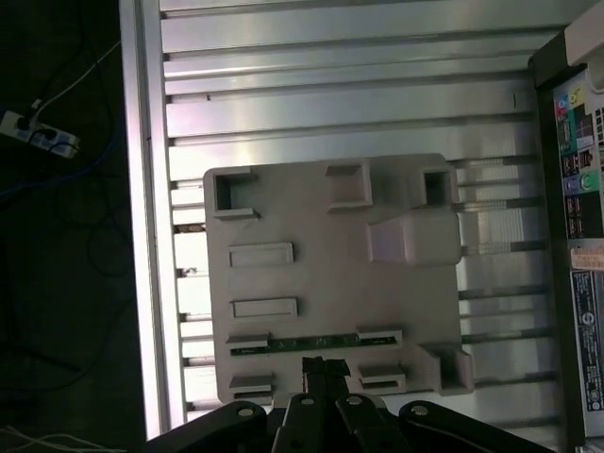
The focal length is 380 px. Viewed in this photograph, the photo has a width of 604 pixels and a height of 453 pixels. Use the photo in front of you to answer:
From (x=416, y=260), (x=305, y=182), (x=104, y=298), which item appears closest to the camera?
(x=416, y=260)

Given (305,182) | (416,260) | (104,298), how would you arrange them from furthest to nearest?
1. (104,298)
2. (305,182)
3. (416,260)

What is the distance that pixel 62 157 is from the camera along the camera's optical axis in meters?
1.16

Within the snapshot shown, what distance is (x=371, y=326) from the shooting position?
0.33m

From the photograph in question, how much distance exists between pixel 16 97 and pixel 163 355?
4.128 ft

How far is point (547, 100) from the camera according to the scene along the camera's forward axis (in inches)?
12.69

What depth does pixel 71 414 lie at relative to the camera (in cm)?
113.7

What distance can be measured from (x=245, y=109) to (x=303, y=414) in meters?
0.29

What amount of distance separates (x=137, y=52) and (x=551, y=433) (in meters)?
0.51

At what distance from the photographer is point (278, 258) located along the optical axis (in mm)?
320

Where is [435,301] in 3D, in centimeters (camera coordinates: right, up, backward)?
(12.0, -6.2, -33.1)

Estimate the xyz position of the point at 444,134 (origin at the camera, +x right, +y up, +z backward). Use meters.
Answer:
(0.132, 0.089, -0.340)

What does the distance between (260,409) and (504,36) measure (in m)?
0.39

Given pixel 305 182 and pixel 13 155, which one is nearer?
pixel 305 182

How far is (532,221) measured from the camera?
13.31 inches

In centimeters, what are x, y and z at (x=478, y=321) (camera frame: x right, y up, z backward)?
(16.1, -8.1, -33.5)

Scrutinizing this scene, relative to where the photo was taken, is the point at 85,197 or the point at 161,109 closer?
the point at 161,109

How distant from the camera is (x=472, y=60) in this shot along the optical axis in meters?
0.34

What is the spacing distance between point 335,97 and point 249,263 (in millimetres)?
169

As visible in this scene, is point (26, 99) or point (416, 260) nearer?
point (416, 260)

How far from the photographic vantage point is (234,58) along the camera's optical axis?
34.3 centimetres

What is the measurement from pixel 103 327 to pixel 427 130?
1.15m

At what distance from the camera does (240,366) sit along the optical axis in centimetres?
32.6
